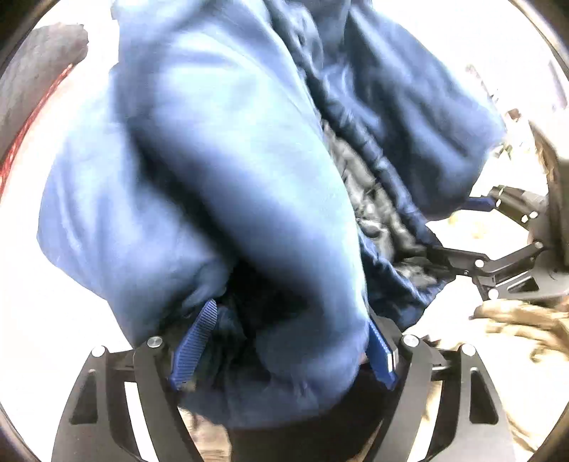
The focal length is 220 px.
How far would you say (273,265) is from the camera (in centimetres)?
7.0

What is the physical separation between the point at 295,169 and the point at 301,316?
0.05m

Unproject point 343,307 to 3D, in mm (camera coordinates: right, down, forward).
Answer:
(21, 24, 71)

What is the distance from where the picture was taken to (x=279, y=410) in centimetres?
6.8

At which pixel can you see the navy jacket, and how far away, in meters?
[220, 199], 0.063 meters

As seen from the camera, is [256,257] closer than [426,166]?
Yes

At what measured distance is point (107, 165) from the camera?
5.4 centimetres

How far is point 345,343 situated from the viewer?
7.2 centimetres

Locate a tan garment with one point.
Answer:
(523, 320)

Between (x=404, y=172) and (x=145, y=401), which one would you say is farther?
(x=404, y=172)

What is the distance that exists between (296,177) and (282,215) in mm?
13

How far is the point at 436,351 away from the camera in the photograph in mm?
63

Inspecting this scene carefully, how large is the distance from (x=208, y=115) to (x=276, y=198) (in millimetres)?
33

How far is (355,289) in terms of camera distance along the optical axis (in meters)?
0.07

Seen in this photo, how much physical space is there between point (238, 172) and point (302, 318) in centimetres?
5.4

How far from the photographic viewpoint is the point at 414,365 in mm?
57

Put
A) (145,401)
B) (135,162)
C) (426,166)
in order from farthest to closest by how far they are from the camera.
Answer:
(426,166), (135,162), (145,401)

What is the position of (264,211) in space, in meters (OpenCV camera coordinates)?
(-0.006, -0.008, 0.063)

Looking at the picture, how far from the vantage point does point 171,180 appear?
6.6 cm
